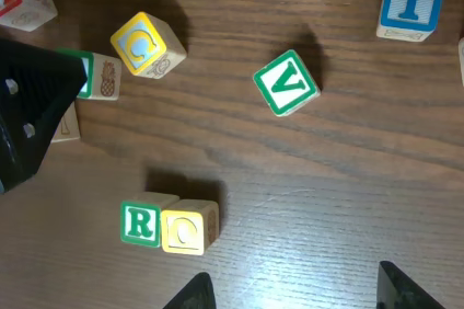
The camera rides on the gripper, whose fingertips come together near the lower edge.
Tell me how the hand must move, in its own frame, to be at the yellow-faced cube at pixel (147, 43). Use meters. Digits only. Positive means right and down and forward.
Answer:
(-0.088, -0.049, 0.163)
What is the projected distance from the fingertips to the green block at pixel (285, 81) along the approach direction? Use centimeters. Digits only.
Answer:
14.1
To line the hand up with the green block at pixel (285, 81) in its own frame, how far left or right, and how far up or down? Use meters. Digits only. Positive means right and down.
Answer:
(-0.001, -0.030)
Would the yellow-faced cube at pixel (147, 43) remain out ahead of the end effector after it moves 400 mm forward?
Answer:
nope
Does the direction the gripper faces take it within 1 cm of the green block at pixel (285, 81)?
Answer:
nope
